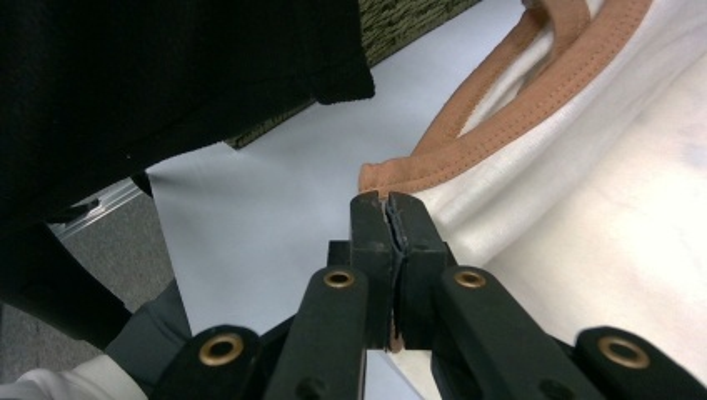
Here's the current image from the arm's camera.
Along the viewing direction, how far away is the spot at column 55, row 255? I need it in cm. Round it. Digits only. 32
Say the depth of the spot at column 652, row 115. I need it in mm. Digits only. 183
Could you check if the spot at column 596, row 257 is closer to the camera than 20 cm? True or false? True
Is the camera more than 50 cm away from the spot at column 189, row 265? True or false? False
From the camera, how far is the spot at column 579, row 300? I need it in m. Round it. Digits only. 0.14
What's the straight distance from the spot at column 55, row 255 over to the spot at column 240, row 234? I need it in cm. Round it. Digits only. 23
